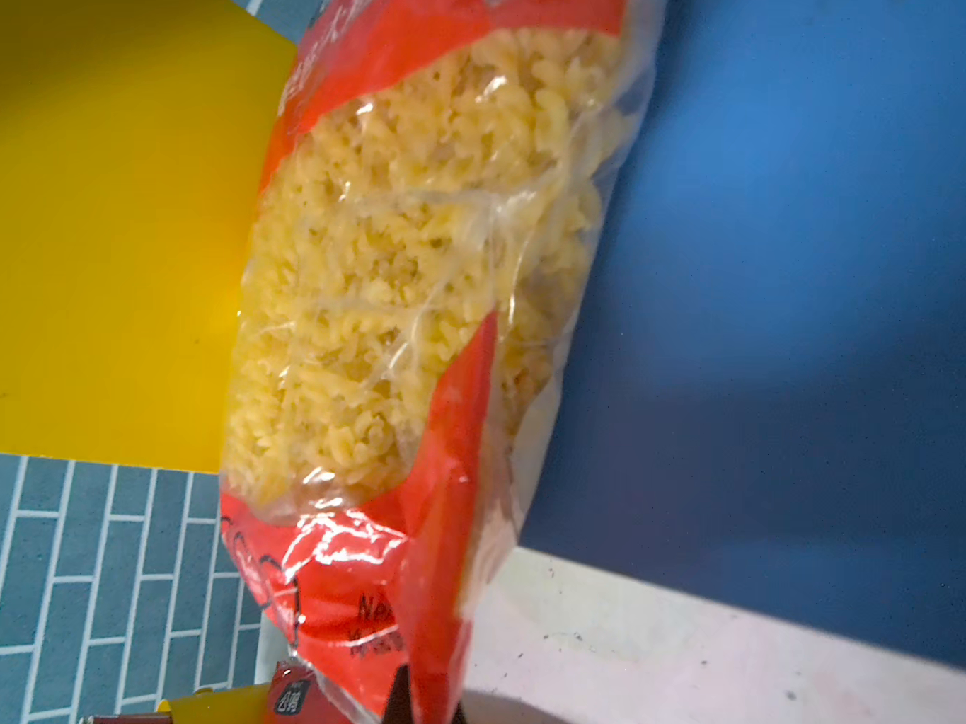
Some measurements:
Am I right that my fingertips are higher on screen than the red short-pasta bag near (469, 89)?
no
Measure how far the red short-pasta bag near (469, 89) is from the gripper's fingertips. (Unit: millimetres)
120 mm
